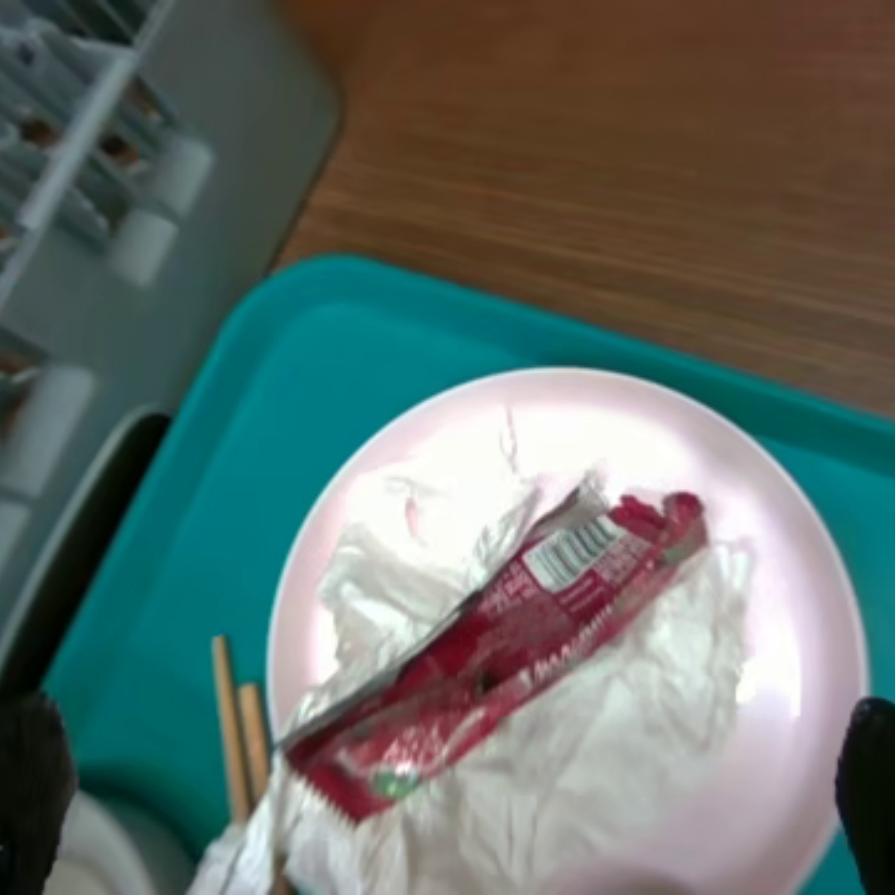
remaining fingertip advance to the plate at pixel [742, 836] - 9 cm
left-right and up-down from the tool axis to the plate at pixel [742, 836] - right by 8 cm / down by 13 cm
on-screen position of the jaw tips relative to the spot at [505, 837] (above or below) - above
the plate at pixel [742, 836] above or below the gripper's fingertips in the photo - below
